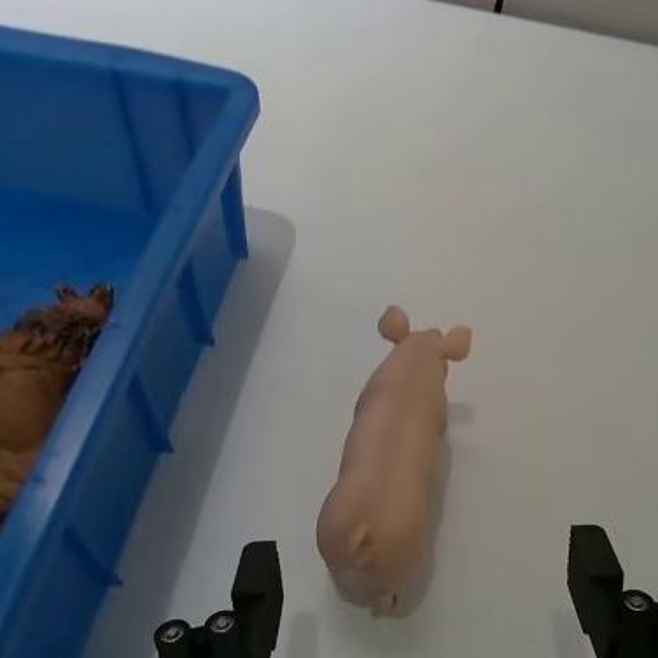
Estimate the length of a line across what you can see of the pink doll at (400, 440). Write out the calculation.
Physical size ≈ 8.9 cm
Edges: (355, 602), (432, 329)
Size in pixels = √((432 - 355)² + (602 - 329)²) = 284 px
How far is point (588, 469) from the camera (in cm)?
25.1
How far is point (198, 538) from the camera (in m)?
0.222
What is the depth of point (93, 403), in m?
0.166
